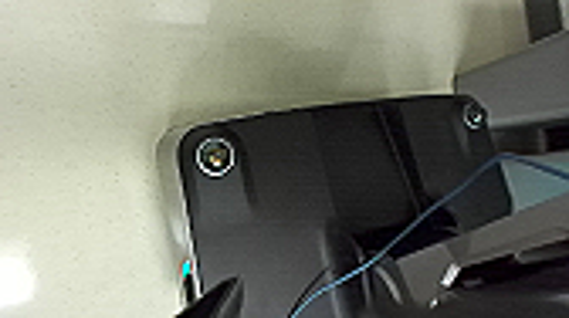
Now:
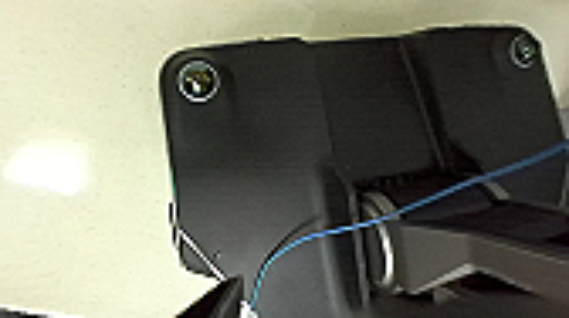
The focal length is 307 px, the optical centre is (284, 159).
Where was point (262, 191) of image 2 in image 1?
[278, 254]
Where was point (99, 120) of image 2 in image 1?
[83, 178]
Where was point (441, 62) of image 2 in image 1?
[413, 126]
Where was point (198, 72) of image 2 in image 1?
[215, 148]
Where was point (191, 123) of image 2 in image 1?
[209, 195]
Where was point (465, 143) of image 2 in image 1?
[437, 195]
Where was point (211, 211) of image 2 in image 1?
hidden
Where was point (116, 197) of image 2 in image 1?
[103, 258]
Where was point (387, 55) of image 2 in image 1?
[368, 119]
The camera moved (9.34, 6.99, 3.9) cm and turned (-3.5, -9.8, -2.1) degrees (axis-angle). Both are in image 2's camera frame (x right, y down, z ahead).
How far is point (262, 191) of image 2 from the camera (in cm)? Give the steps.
In image 1: (278, 254)
Lens distortion: small
Without the rotation = (278, 254) rotated by (3.5, 9.8, 2.1) degrees = (327, 235)
Parallax in x = 327 - 262 = 65 px
Pixels from centre = 327 - 284 = 43 px
Depth = (focal length × move right - pixels from centre × move ahead) / parallax = (307 × 9.34 - 43 × 3.9) / 65 = (2867.38 - 167.7) / 65 = 2699.68 / 65 = 41.5 cm
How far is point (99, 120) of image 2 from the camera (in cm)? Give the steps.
In image 1: (83, 178)
Lens distortion: small
Without the rotation = (83, 178) rotated by (3.5, 9.8, 2.1) degrees = (151, 153)
Parallax in x = 151 - 99 = 52 px
Pixels from centre = 151 - 284 = -133 px
Depth = (focal length × move right - pixels from centre × move ahead) / parallax = (307 × 9.34 - (-133) × 3.9) / 52 = (2867.38 - (-518.7)) / 52 = 3386.08 / 52 = 65.1 cm
